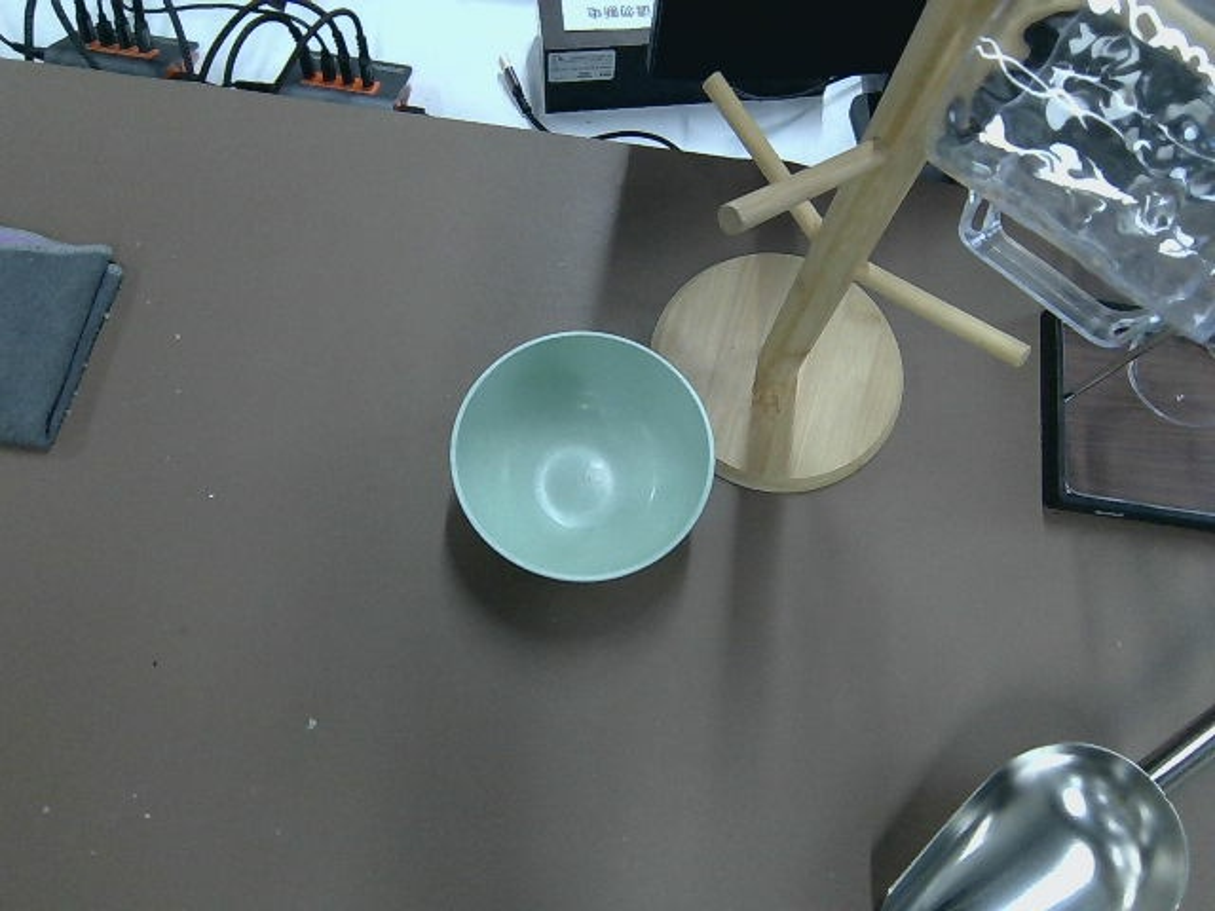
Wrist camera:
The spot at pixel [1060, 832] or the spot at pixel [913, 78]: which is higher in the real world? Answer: the spot at pixel [913, 78]
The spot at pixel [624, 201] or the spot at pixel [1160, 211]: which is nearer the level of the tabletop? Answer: the spot at pixel [624, 201]
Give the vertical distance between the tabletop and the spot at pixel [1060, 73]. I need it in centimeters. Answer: approximately 28.3 cm
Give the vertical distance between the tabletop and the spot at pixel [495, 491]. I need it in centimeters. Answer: approximately 2.8 cm
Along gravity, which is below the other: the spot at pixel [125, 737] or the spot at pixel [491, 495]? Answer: the spot at pixel [125, 737]
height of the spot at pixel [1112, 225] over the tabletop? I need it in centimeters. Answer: approximately 27.1 cm
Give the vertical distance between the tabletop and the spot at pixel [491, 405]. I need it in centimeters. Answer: approximately 4.5 cm
